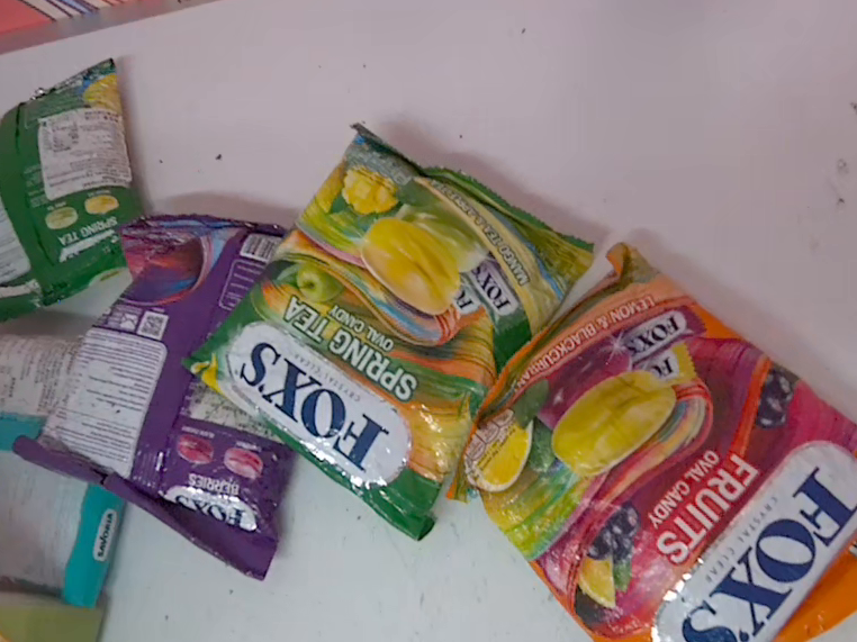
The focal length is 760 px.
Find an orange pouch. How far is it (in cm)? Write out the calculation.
Location: (709, 513)
Opposite edges: (580, 622), (795, 377)
Span in pixels = √((795 − 580)² + (622 − 377)²) = 326 px
Actual span ≈ 11.9 cm
Distance from the camera = focal length × actual span ÷ span in pixels = 760 × 11.9 ÷ 326 = 27.7 cm
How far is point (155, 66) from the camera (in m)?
0.505
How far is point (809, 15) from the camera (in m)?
0.368
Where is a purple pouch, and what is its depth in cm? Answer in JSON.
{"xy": [140, 424], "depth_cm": 35.5}
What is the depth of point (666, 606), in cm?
27.0
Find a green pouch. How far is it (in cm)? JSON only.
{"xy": [34, 189], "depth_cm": 44.9}
